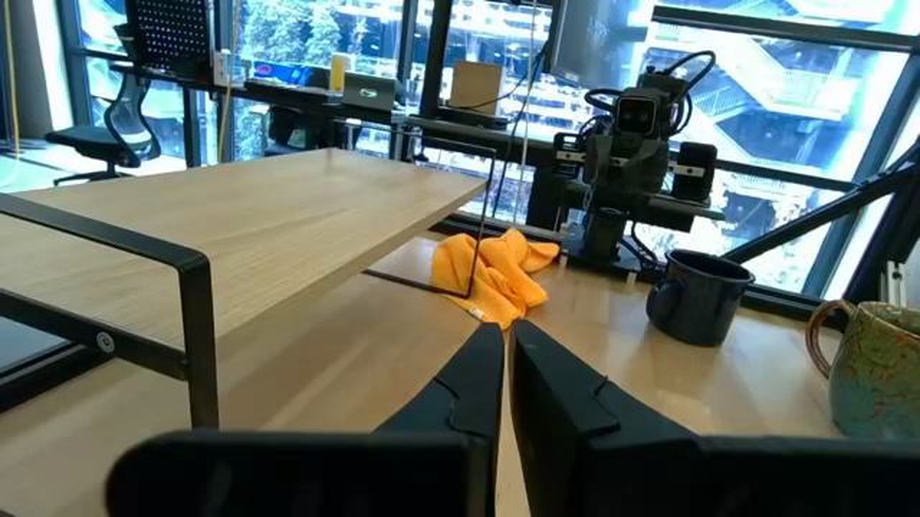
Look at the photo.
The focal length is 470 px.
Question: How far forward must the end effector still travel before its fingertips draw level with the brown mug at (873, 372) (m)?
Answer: approx. 0.238 m

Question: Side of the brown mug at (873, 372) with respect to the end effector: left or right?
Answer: right

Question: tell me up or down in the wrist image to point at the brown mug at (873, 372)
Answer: down

